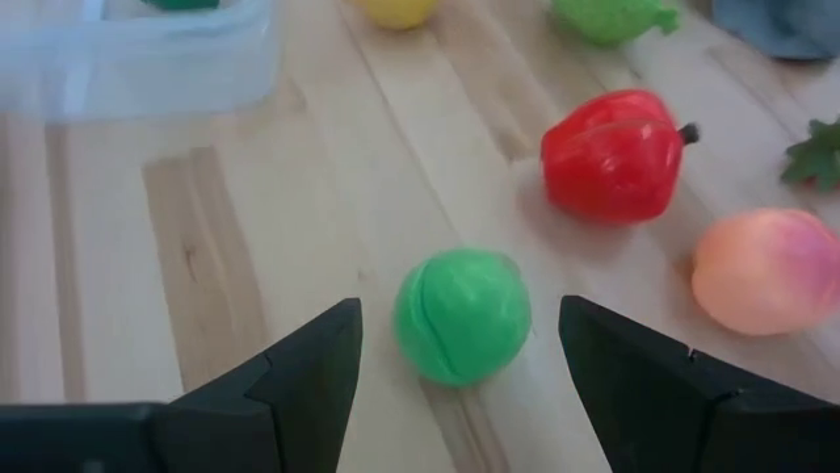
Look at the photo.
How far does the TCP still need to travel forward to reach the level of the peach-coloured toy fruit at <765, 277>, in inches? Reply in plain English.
The peach-coloured toy fruit at <765, 277> lies ahead of the gripper tips, along the gripper axis, by 2.0 inches.

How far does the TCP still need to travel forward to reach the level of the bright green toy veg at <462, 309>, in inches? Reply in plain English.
The bright green toy veg at <462, 309> lies ahead of the gripper tips, along the gripper axis, by 1.4 inches.

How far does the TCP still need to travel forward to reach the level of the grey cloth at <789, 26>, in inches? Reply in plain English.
The grey cloth at <789, 26> lies ahead of the gripper tips, along the gripper axis, by 7.7 inches.

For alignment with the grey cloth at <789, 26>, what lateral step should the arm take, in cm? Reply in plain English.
To be in line with the grey cloth at <789, 26>, the fingertips should slide 21.7 centimetres right.

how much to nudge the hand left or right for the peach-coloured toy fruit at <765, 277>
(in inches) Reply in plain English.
The side-to-side move that centers the gripper on the peach-coloured toy fruit at <765, 277> is 4.8 inches right.

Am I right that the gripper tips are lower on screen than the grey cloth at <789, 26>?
Yes.

